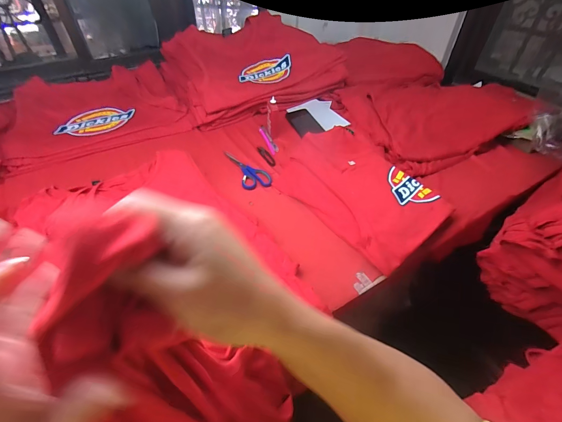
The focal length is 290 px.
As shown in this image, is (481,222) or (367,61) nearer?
(481,222)

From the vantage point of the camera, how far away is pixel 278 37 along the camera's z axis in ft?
3.626

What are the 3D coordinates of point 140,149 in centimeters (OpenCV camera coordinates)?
(-39.8, -17.2, 80.2)

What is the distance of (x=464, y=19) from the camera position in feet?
3.657

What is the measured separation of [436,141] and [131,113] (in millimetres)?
979

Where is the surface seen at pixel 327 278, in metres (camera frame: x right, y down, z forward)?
(0.088, 0.131, 0.559)

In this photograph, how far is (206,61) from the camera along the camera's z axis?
94.0 centimetres

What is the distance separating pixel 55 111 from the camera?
912 millimetres

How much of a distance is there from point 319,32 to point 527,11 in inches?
30.29

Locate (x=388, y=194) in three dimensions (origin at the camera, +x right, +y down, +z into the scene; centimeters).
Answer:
(25.0, -3.8, 68.6)

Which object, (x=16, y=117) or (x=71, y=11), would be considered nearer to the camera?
(x=16, y=117)

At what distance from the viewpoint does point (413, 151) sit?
2.769ft

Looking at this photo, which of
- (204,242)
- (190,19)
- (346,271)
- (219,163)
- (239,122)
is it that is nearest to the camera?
(204,242)

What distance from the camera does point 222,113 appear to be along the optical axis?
91.0 centimetres

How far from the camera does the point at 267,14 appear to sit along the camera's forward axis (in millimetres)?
1137

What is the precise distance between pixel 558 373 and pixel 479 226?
325mm

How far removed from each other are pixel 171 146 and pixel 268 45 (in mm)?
582

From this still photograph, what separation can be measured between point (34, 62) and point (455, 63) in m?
1.826

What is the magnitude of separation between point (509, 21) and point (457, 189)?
88.5 centimetres

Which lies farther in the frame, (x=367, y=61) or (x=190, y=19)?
(x=190, y=19)

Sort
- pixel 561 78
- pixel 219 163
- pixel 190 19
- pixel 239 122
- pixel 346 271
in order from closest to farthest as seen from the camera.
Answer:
pixel 346 271, pixel 219 163, pixel 239 122, pixel 561 78, pixel 190 19

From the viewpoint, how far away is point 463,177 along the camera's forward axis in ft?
2.681

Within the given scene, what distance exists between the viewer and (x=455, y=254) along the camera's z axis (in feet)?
3.040
